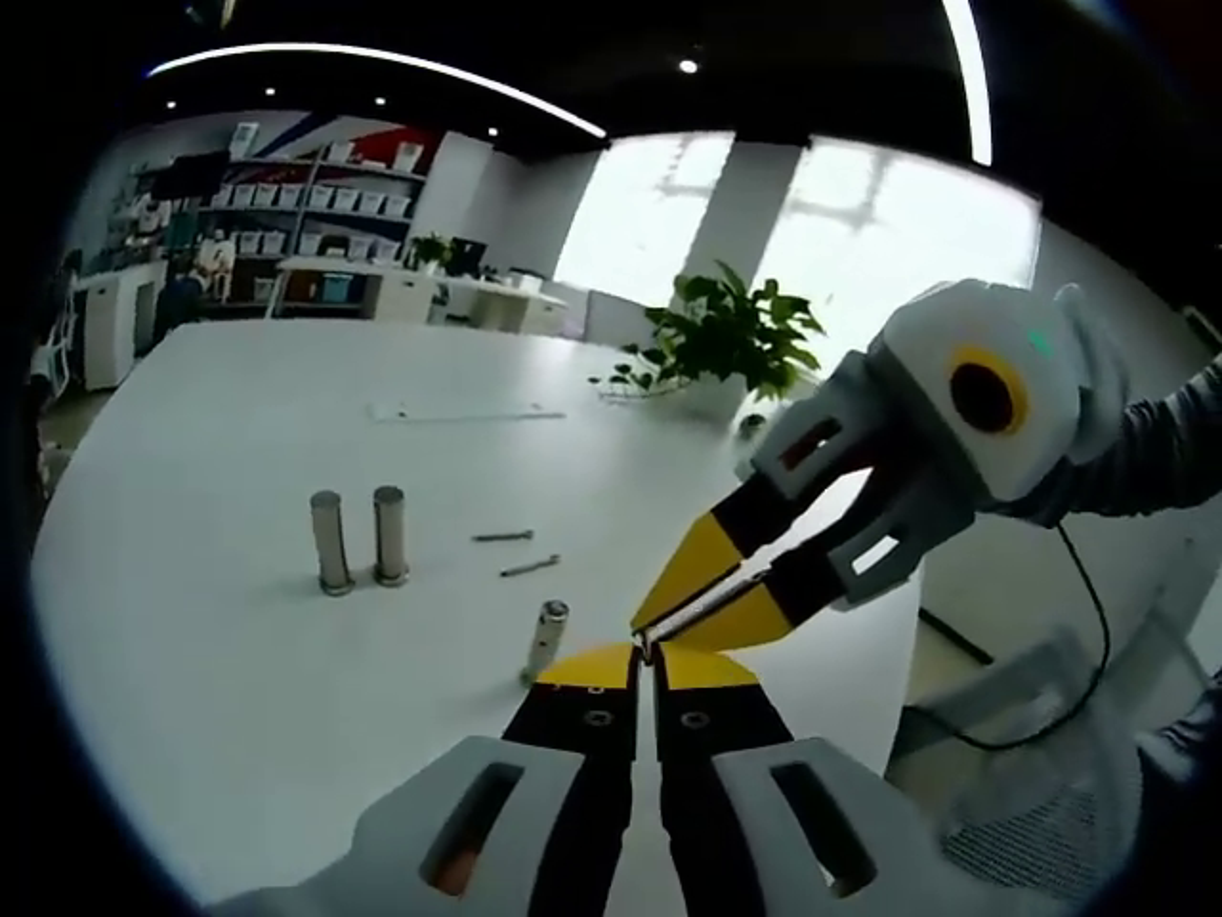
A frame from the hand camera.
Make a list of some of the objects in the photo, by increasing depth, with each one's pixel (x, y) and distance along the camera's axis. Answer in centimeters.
- silver metal cylinder: [552, 618]; 17.6 cm
- silver metal cylinder: [335, 579]; 19.1 cm
- silver metal cylinder: [390, 566]; 21.8 cm
- green potted plant: [722, 341]; 81.4 cm
- white desk: [398, 293]; 222.4 cm
- white storage bin: [344, 197]; 290.3 cm
- white storage bin: [369, 203]; 316.0 cm
- white storage bin: [384, 251]; 363.2 cm

